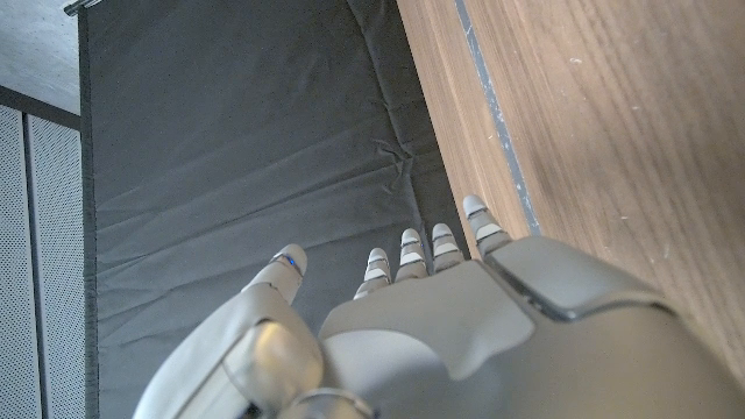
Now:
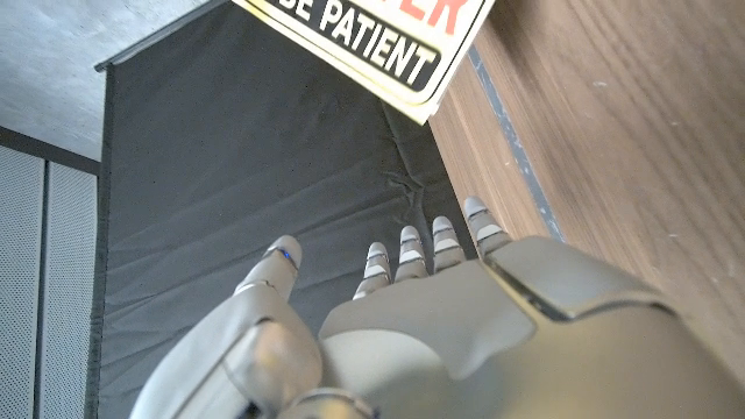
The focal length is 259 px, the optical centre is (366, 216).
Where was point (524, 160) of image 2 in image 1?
[505, 135]
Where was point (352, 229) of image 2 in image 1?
[340, 197]
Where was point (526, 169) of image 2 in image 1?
[506, 144]
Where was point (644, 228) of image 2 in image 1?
[601, 209]
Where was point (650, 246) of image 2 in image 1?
[604, 226]
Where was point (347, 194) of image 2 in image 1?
[336, 161]
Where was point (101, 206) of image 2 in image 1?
[85, 164]
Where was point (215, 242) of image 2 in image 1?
[204, 205]
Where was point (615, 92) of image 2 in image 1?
[588, 71]
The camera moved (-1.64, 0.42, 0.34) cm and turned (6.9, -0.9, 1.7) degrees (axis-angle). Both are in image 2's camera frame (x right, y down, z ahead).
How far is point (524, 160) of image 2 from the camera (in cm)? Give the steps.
Match in image 1: (505, 135)
Lens distortion: small
With the camera's turn undone = (505, 135) rotated by (-6.9, 0.9, -1.7) degrees = (504, 164)
Shift in x = 504 - 524 = -20 px
Pixels from centre = 504 - 366 = 138 px
Depth = (focal length × move right - pixels from centre × move ahead) / shift = (259 × (-1.64) - 138 × 0.34) / (-20) = (-424.76 - 46.92) / (-20) = -471.68 / (-20) = 23.6 cm
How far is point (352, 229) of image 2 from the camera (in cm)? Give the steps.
Match in image 1: (340, 197)
Lens distortion: small
With the camera's turn undone = (340, 197) rotated by (-6.9, 0.9, -1.7) degrees = (344, 229)
Shift in x = 344 - 352 = -8 px, too small to triangulate
Depth ≈ 52.3 cm
